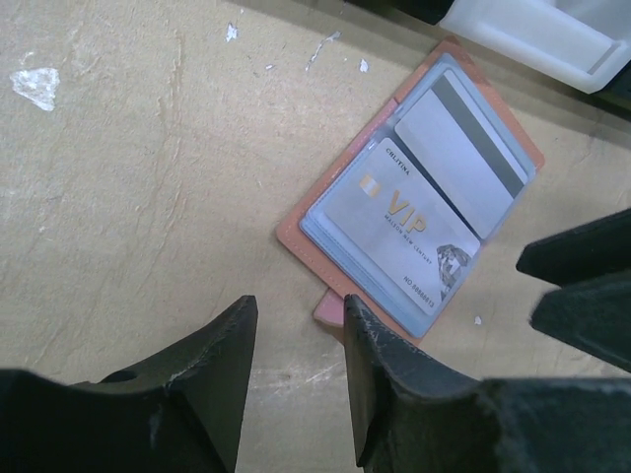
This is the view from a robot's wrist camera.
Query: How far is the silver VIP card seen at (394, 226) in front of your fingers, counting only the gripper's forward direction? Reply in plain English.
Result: The approach-axis offset between the TCP and the silver VIP card seen at (394, 226) is 61mm.
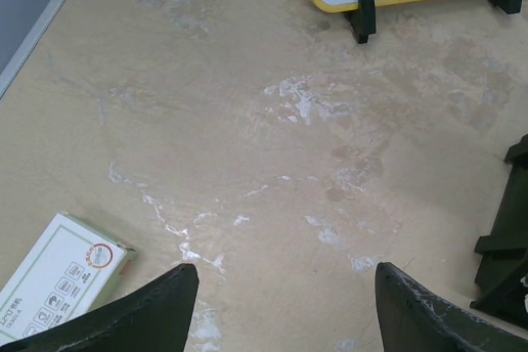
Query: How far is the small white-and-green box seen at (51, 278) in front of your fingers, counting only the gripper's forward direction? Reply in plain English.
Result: The approach-axis offset between the TCP and the small white-and-green box seen at (51, 278) is 64mm.
